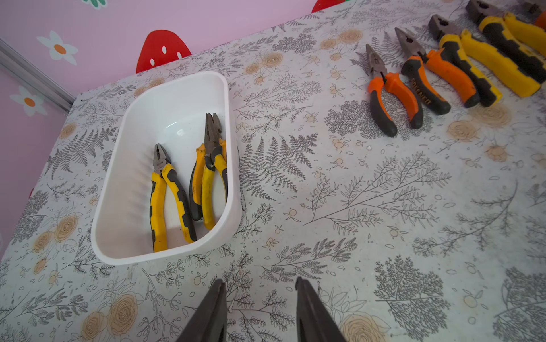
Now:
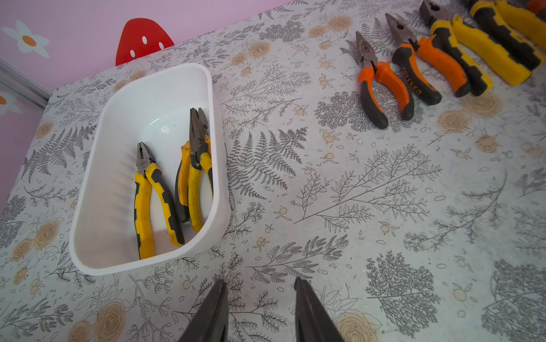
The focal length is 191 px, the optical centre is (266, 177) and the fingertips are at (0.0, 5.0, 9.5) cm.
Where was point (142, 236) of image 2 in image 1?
[156, 232]
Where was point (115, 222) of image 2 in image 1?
[131, 218]
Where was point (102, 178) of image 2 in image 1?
[122, 176]
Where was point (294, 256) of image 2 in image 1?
[303, 257]
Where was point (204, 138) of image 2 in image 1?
[218, 141]
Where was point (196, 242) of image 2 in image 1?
[207, 239]
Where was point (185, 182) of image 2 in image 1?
[199, 182]
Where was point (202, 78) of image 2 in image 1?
[219, 85]
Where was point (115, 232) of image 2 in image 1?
[131, 227]
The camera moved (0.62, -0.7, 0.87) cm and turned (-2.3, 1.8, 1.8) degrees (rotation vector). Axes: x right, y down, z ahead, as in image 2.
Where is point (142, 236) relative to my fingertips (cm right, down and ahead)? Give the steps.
Same point in image 1: (156, 232)
Lens distortion: small
Corrected for the turn = (156, 232) rotated by (2.3, -1.8, -1.8) degrees = (151, 228)
Shift in x = 151 - 142 = 9 px, too small to triangulate
Depth ≈ 22.7 cm
Right of the camera ≈ -14.8 cm
Down from the camera ≈ 6.6 cm
Offset = (right, down, depth) - fingertips = (-14.8, 6.6, 22.7) - (0.0, 5.0, 9.5) = (-14.8, 1.6, 13.2) cm
Between the fingers? no
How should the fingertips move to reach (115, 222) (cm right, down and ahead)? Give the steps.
Same point in image 1: (131, 218)
Lens distortion: small
Corrected for the turn = (131, 218) rotated by (2.3, -1.8, -1.8) degrees = (124, 215)
Shift in x = 124 - 115 = 9 px, too small to triangulate
Depth ≈ 23.6 cm
Right of the camera ≈ -18.7 cm
Down from the camera ≈ 5.2 cm
Offset = (right, down, depth) - fingertips = (-18.7, 5.2, 23.6) - (0.0, 5.0, 9.5) = (-18.7, 0.2, 14.1) cm
Between the fingers? no
